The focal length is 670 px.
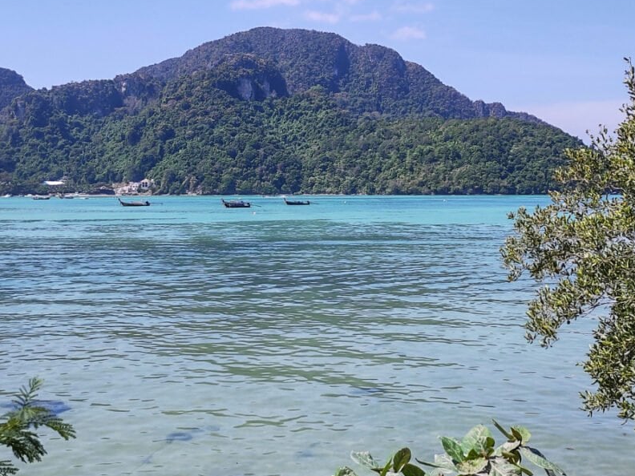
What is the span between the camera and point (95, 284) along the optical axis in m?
35.0

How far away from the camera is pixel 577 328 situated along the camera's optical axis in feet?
79.5

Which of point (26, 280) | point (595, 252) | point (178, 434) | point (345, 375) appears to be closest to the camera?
point (595, 252)

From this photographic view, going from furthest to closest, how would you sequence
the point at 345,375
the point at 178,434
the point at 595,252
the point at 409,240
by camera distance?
the point at 409,240 → the point at 345,375 → the point at 178,434 → the point at 595,252

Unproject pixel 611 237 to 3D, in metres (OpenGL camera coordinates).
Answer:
(3.80, 0.01, -8.82)

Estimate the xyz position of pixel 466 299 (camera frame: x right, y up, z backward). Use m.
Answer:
(6.61, -2.73, -30.27)

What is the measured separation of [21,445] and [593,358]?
7139 millimetres

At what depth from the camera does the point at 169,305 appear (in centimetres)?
2838

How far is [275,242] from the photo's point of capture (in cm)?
6489

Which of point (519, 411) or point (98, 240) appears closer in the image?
point (519, 411)

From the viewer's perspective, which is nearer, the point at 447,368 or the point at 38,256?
the point at 447,368

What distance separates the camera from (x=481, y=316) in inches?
1032

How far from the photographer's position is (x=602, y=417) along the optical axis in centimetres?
1447

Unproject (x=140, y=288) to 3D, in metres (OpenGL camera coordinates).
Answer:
(-8.83, -2.54, -33.48)

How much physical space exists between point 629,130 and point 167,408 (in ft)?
35.0

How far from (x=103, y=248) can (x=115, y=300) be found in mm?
30739

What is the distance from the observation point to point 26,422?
4.11m

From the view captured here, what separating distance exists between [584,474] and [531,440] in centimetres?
157

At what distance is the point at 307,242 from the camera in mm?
64787

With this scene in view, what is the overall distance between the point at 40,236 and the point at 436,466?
76023mm

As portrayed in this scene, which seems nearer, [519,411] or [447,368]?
[519,411]

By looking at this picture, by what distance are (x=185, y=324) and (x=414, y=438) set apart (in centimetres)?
1318

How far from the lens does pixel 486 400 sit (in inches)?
604
